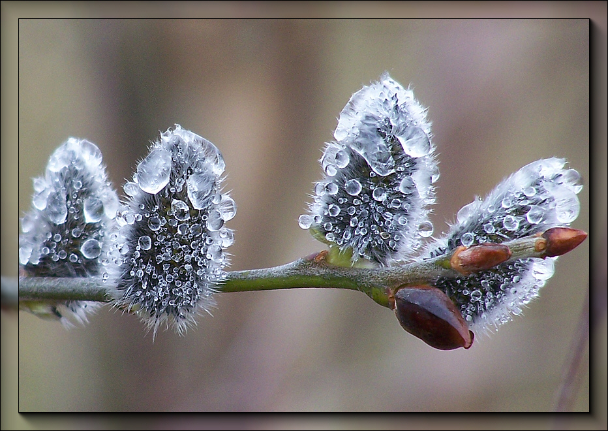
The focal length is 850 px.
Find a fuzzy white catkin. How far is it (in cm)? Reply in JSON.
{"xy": [173, 232], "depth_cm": 9.3}
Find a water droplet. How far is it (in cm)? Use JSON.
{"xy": [154, 171], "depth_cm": 9.2}
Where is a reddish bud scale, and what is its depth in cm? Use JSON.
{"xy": [432, 317], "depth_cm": 8.9}
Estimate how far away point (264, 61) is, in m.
0.12
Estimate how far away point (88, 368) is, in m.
0.12
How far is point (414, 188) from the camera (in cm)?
9.2
